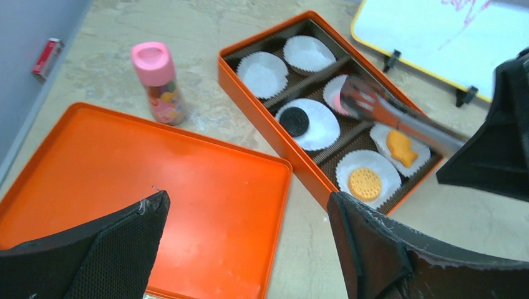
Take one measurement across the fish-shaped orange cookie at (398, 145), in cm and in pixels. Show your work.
Actual size ≈ 5.3 cm
Opposite edges: (386, 136), (415, 159)
Apparent size = √((415 − 386)² + (159 − 136)²) = 37 px
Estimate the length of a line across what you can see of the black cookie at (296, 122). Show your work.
Actual size ≈ 4.4 cm
Opposite edges: (285, 109), (305, 132)
Apparent size = √((305 − 285)² + (132 − 109)²) = 30 px
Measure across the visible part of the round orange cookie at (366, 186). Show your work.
Actual size ≈ 4.9 cm
Opposite edges: (351, 171), (377, 197)
Apparent size = √((377 − 351)² + (197 − 171)²) = 37 px
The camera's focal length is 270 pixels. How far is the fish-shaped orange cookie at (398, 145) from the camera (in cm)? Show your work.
Distance from the camera = focal length × actual size ÷ apparent size = 270 × 5.3 ÷ 37 = 38.7 cm
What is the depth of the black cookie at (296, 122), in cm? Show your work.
Distance from the camera = focal length × actual size ÷ apparent size = 270 × 4.4 ÷ 30 = 39.6 cm
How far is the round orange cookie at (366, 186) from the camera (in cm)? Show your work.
Distance from the camera = focal length × actual size ÷ apparent size = 270 × 4.9 ÷ 37 = 35.8 cm
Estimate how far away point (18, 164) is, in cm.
34.2
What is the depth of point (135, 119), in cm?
37.9
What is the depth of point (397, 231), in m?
0.093
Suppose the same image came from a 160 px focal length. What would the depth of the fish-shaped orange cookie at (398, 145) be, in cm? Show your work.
Distance from the camera = focal length × actual size ÷ apparent size = 160 × 5.3 ÷ 37 = 22.9 cm
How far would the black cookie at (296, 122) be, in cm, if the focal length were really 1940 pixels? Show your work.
Distance from the camera = focal length × actual size ÷ apparent size = 1940 × 4.4 ÷ 30 = 284.5 cm
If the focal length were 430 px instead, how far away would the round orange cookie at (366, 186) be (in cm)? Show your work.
Distance from the camera = focal length × actual size ÷ apparent size = 430 × 4.9 ÷ 37 = 56.9 cm
